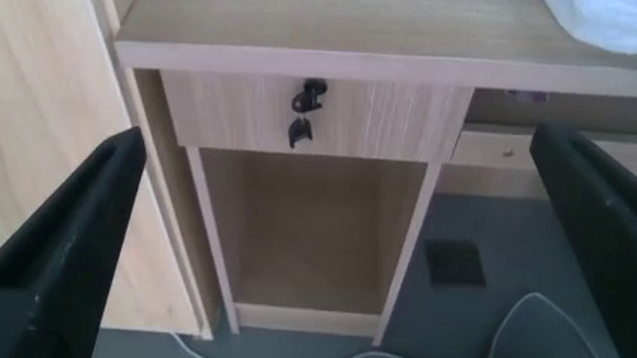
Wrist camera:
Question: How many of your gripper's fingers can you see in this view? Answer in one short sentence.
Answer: Two of my gripper's fingers are visible.

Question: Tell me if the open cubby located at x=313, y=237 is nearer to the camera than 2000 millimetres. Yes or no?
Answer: Yes.

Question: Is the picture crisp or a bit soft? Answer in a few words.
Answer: A bit soft and blurry.

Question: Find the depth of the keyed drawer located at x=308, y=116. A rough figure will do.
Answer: 450 millimetres.

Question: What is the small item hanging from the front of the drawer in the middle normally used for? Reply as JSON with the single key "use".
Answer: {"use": "locking and unlocking the drawer"}

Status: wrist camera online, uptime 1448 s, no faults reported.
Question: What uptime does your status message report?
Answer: 1448 s

